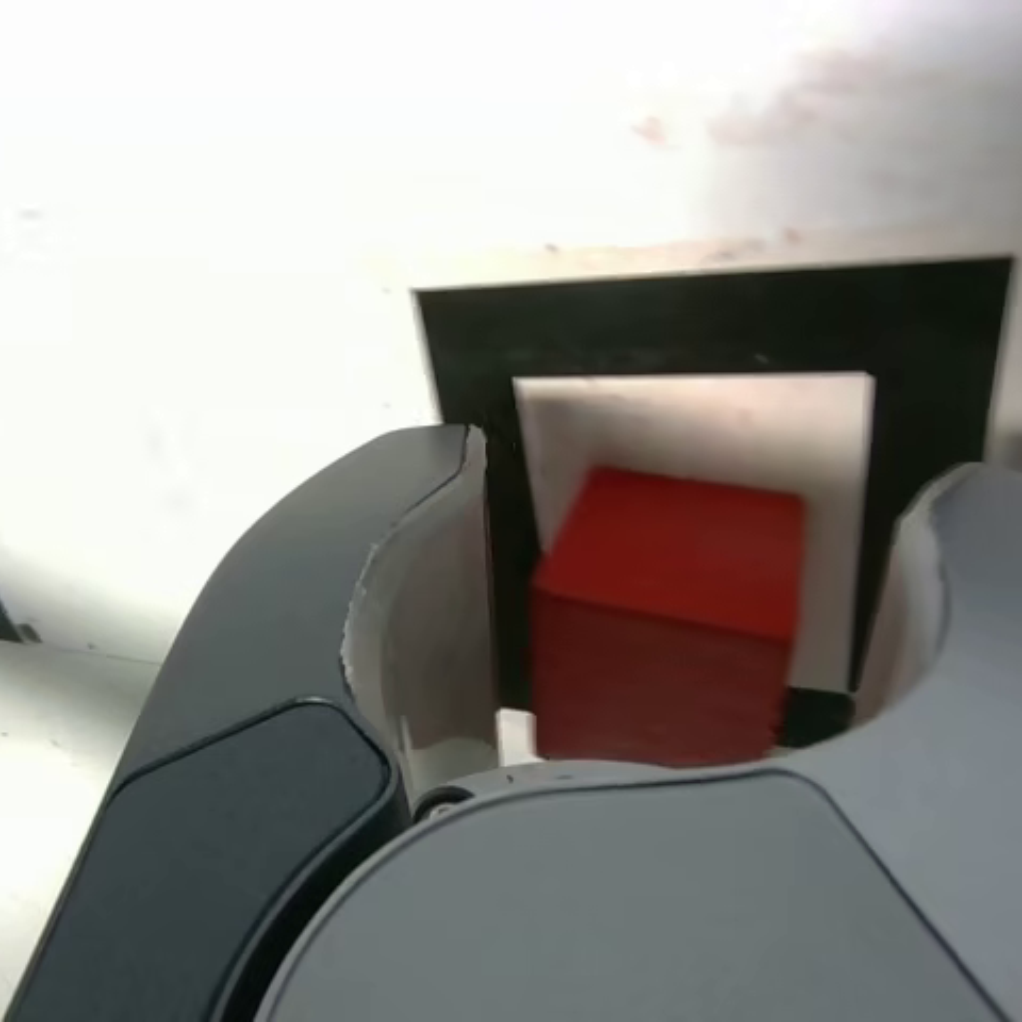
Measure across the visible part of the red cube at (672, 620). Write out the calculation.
Real span ≈ 4.2 cm
Endpoints: (530, 609), (795, 630)
Span in pixels = √((795 − 530)² + (630 − 609)²) = 266 px
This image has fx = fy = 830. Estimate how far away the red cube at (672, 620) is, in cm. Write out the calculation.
Distance from the camera = focal length × real span / span in pixels = 830 × 4.2 / 266 = 13.1 cm
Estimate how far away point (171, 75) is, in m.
0.150
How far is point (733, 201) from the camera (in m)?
0.129
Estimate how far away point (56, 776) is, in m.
0.322
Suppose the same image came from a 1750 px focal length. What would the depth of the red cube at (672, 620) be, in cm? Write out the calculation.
Distance from the camera = focal length × real span / span in pixels = 1750 × 4.2 / 266 = 27.6 cm
